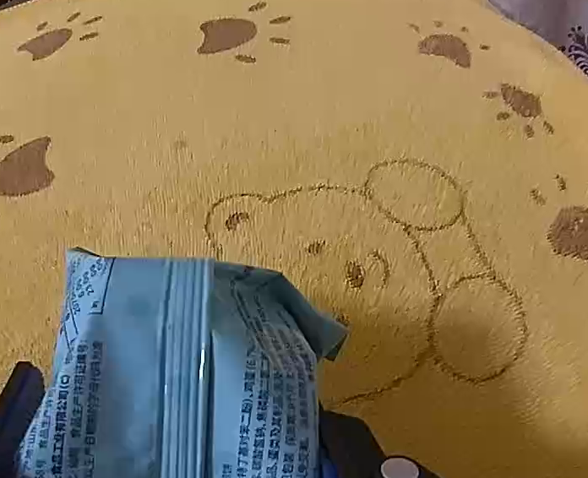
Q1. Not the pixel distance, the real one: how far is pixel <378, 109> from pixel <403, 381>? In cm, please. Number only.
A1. 12.7

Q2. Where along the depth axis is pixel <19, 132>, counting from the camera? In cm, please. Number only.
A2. 24.8

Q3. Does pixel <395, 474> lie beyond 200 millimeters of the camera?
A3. Nope

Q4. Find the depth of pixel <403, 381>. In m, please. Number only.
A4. 0.152

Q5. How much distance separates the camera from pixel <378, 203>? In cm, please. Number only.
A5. 19.6

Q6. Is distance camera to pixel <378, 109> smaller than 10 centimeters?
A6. Nope

